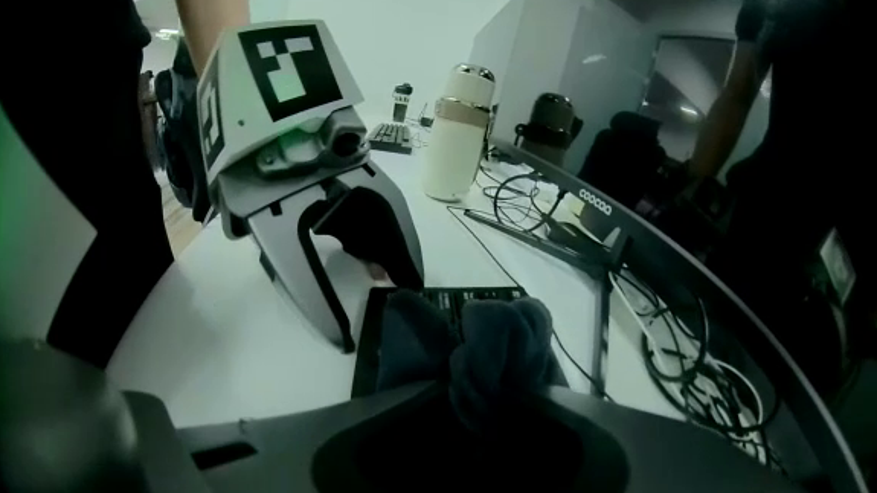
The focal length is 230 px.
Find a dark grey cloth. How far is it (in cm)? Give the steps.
Location: (501, 360)
Edges: (468, 428), (476, 300)
Apparent size = sqrt((476 - 468)^2 + (428 - 300)^2) = 128 px
Real size: about 4.6 cm
Distance = focal length * real size / apparent size = 230 * 4.6 / 128 = 8.3 cm
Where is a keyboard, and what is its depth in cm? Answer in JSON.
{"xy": [450, 301], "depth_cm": 17.0}
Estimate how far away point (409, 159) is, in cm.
54.8
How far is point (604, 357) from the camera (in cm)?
17.0
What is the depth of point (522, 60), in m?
0.303
